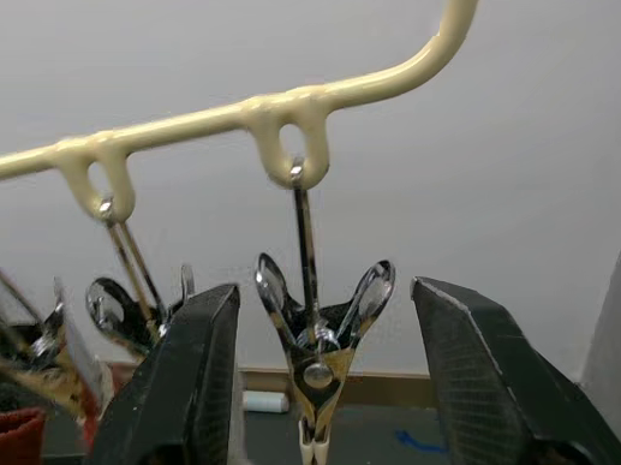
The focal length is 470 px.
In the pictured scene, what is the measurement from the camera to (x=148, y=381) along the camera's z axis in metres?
0.07

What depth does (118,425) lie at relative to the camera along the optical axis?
0.06 metres

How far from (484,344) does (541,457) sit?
0.057 ft

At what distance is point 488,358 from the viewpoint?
0.235 feet

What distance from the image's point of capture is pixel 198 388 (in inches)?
2.60

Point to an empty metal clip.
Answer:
(316, 363)

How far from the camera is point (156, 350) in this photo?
0.07 meters

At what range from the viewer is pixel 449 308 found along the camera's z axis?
8.9 cm

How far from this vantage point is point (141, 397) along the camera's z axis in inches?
2.55

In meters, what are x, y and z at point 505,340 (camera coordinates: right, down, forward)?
(0.030, 0.017, 0.074)

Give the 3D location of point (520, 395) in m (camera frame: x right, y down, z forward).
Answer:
(0.029, 0.022, 0.065)

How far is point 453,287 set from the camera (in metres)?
0.10

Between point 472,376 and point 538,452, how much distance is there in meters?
0.02
